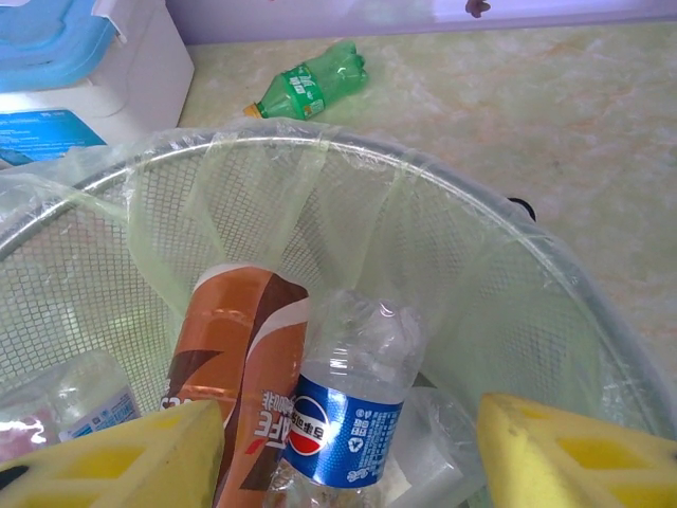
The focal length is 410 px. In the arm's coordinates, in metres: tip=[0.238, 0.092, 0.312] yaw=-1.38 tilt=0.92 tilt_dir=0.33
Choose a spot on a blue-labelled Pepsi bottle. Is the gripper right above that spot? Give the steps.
Blue-labelled Pepsi bottle: at (354, 414)
Spot straight below the gripper: (394, 442)
Offset right in the image: about -0.015 m
Offset up in the image: about 0.010 m
Image right, in the arm's axes = (cos(yaw), sin(yaw)) = (cos(-1.38), sin(-1.38)) = (0.190, -0.982)
Image up, in the arm's axes = (-sin(yaw), cos(yaw)) = (0.982, 0.190)
Move = offset right * image right + offset up * image up = -0.015 * (0.190, -0.982) + 0.010 * (0.982, 0.190) = (0.007, 0.017) m
Goal = tip + move = (0.238, 0.092) + (0.007, 0.017) = (0.245, 0.109) m
Distance to move = sqrt(0.007^2 + 0.017^2) = 0.018 m
Lined up (within 0.02 m)? 0.018 < 0.02, so yes
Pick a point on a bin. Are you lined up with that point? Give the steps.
Bin: at (349, 159)
Spot straight below the gripper: (394, 442)
Offset right in the image: about -0.002 m
Offset up in the image: about 0.091 m
Image right, in the arm's axes = (cos(yaw), sin(yaw)) = (cos(-1.38), sin(-1.38)) = (0.190, -0.982)
Image up, in the arm's axes = (-sin(yaw), cos(yaw)) = (0.982, 0.190)
Move = offset right * image right + offset up * image up = -0.002 * (0.190, -0.982) + 0.091 * (0.982, 0.190) = (0.089, 0.019) m
Goal = tip + move = (0.238, 0.092) + (0.089, 0.019) = (0.327, 0.111) m
Distance to move = sqrt(0.089^2 + 0.019^2) = 0.091 m
Lined up (within 0.02 m)? 0.091 >= 0.02, so no
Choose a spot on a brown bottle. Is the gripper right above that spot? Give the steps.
Brown bottle: at (227, 350)
Spot straight below the gripper: (394, 442)
Offset right in the image: about -0.062 m
Offset up in the image: about 0.033 m
Image right, in the arm's axes = (cos(yaw), sin(yaw)) = (cos(-1.38), sin(-1.38)) = (0.190, -0.982)
Image up, in the arm's axes = (-sin(yaw), cos(yaw)) = (0.982, 0.190)
Move = offset right * image right + offset up * image up = -0.062 * (0.190, -0.982) + 0.033 * (0.982, 0.190) = (0.021, 0.067) m
Goal = tip + move = (0.238, 0.092) + (0.021, 0.067) = (0.259, 0.159) m
Distance to move = sqrt(0.021^2 + 0.067^2) = 0.070 m
Lined up (within 0.02 m)? 0.070 >= 0.02, so no
